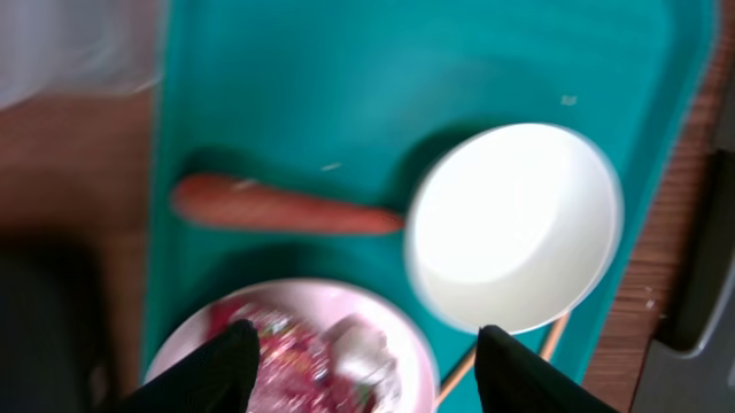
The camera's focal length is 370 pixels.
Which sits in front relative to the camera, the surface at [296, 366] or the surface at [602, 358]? surface at [296, 366]
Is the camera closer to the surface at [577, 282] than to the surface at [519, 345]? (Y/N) N.
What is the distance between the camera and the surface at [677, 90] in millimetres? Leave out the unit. 228
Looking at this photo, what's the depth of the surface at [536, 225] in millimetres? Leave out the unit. 242
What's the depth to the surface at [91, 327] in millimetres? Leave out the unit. 213
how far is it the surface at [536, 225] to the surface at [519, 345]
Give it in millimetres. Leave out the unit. 182
